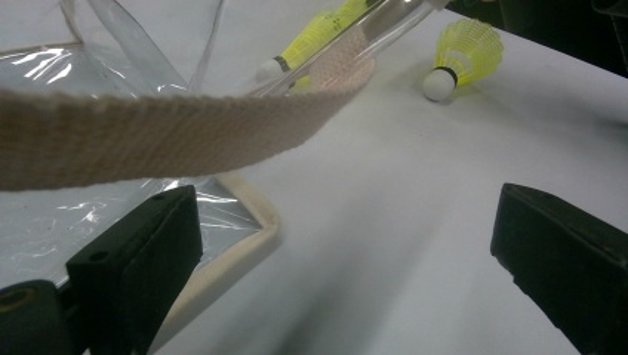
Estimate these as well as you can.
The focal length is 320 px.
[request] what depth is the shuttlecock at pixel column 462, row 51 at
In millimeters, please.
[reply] 292 mm
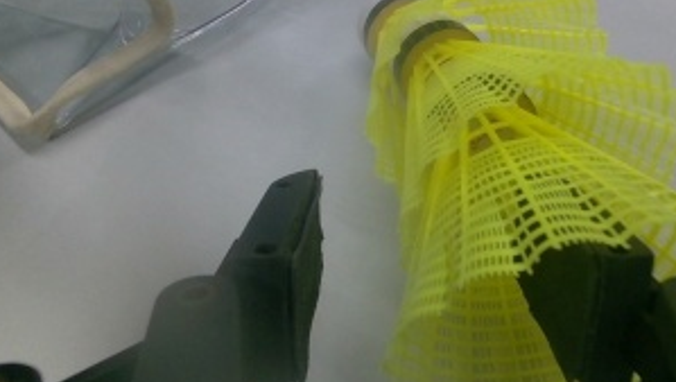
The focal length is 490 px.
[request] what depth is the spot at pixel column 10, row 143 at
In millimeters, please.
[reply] 192 mm
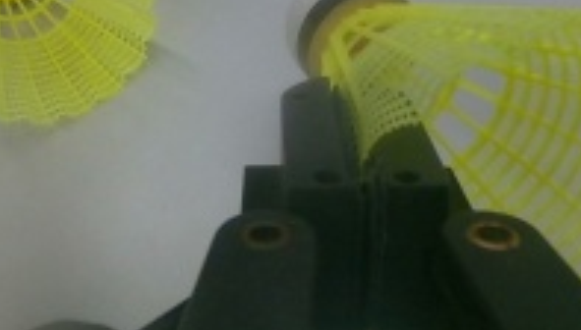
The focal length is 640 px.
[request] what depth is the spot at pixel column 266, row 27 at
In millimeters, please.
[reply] 211 mm
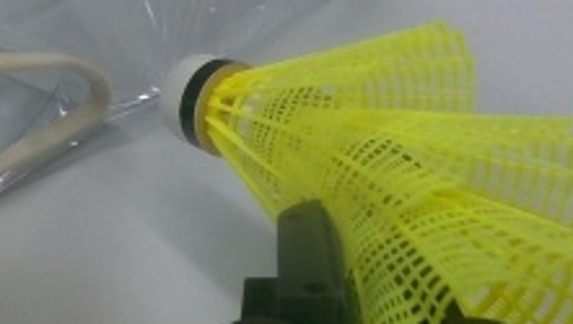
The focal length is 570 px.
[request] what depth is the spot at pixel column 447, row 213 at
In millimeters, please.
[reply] 89 mm
